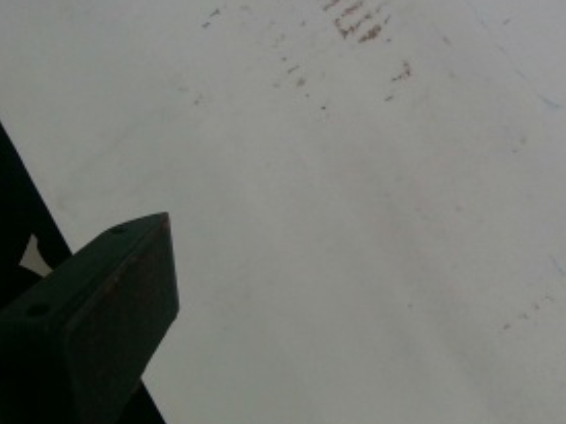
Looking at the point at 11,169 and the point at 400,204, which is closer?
the point at 400,204

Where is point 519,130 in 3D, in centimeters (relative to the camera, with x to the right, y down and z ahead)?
(14.4, -5.0, 25.7)

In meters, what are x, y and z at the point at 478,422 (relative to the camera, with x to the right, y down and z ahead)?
(0.114, 0.123, 0.250)

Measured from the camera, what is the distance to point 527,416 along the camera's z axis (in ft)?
0.802

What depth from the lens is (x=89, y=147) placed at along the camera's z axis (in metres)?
0.312

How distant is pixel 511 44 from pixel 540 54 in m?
0.019

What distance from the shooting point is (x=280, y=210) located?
28.3 centimetres

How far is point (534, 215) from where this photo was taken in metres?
0.252

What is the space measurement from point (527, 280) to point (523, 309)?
0.017 m

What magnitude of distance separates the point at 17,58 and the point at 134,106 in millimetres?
95

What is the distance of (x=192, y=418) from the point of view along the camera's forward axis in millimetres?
284

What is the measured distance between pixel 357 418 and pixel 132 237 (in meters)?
0.225

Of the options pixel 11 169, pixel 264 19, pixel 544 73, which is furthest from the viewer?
pixel 11 169

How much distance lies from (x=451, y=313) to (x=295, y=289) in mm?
95

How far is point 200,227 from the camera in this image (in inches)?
11.51

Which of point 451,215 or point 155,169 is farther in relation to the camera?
point 155,169

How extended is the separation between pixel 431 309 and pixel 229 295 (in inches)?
4.88

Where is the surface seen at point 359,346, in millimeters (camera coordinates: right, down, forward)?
(46, 81, 267)

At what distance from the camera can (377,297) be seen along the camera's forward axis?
267 mm

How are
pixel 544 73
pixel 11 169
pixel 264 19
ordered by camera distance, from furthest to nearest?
pixel 11 169 → pixel 264 19 → pixel 544 73

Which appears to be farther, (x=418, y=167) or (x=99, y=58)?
(x=99, y=58)

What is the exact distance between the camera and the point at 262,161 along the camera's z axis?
0.288 meters

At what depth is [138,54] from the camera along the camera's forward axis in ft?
1.018
